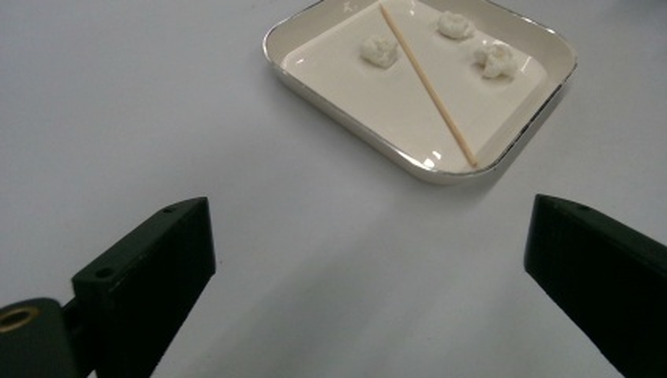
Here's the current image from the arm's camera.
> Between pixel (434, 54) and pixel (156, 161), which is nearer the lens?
Pixel (156, 161).
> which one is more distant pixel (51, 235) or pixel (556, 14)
Pixel (556, 14).
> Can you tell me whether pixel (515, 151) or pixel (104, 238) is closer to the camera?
Pixel (104, 238).
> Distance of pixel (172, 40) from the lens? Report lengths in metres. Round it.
0.23 meters.
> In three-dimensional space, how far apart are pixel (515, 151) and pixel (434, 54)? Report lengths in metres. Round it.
0.09 meters.
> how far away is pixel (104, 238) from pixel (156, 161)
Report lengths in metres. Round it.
0.04 meters.
